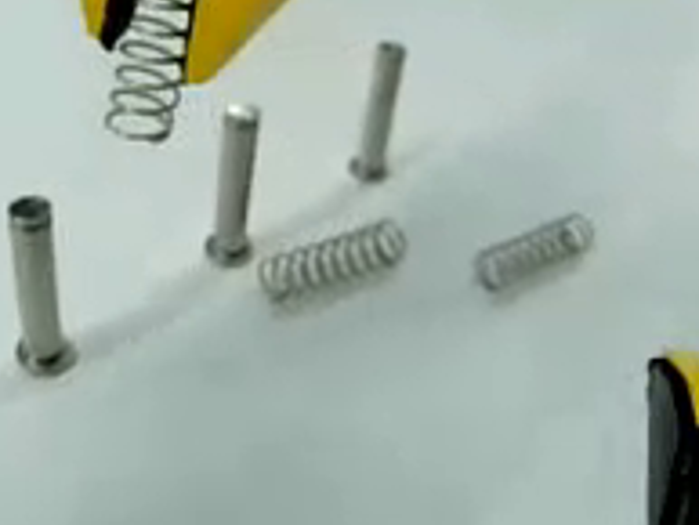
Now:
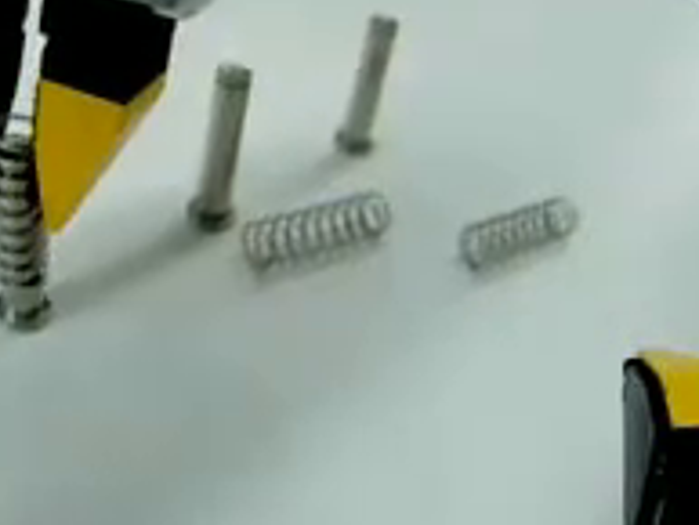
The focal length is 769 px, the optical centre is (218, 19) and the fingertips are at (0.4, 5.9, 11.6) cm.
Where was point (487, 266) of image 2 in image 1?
[504, 286]
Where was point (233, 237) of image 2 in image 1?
[250, 272]
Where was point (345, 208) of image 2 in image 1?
[360, 238]
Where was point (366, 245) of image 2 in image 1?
[383, 273]
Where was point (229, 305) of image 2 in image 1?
[248, 340]
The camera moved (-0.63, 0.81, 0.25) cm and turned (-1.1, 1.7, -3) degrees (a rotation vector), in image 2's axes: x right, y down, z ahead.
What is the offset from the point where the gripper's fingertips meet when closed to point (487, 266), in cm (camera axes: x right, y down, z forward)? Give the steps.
Match in image 1: (504, 286)
Lens distortion: too large to triangulate
Depth by eye ~ 25.8 cm
Right of the camera ~ 9.8 cm
Down from the camera ~ 9.0 cm
Offset = (right, down, depth) - fingertips = (9.8, 9.0, 25.8) - (0.4, 5.9, 11.6) = (9.4, 3.1, 14.2) cm
Is that point where the fingertips would close? no
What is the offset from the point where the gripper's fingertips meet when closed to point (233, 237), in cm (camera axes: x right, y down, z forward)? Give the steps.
Match in image 1: (250, 272)
Lens distortion: small
With the camera's turn undone = (250, 272) rotated by (1.1, -1.7, 3) degrees = (214, 256)
Shift in x = 214 - 233 = -19 px
Pixels from centre = 214 - 218 = -4 px
Depth = (focal length * move right - pixels from centre * move ahead) / shift = (769 * (-0.63) - (-4) * 0.25) / (-19) = (-484.47 - (-1)) / (-19) = -483.47 / (-19) = 25.4 cm
Right of the camera ~ 0.5 cm
Down from the camera ~ 7.4 cm
Offset = (right, down, depth) - fingertips = (0.5, 7.4, 25.4) - (0.4, 5.9, 11.6) = (0.1, 1.5, 13.8) cm
Is that point where the fingertips would close? no
